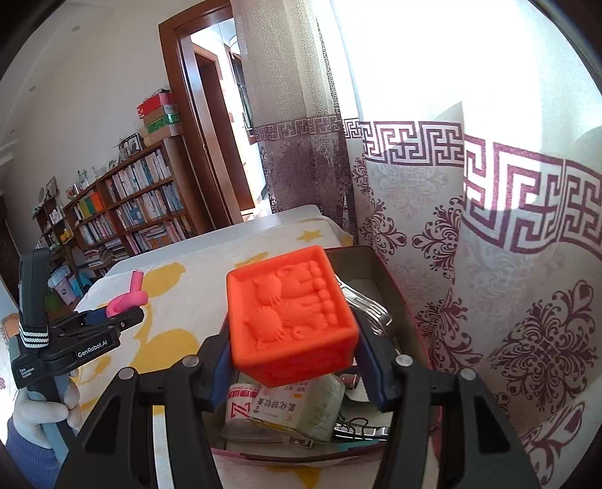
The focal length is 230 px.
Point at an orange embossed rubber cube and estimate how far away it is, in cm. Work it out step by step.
Location: (291, 320)
Edges: (230, 336), (347, 302)
Apparent span = sqrt((347 - 230)^2 + (336 - 302)^2) = 122 px
True span: about 5.1 cm
Depth = focal length * true span / apparent span = 230 * 5.1 / 122 = 9.6 cm
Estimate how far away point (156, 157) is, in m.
1.244
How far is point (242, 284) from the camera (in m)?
0.113
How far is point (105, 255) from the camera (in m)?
1.660
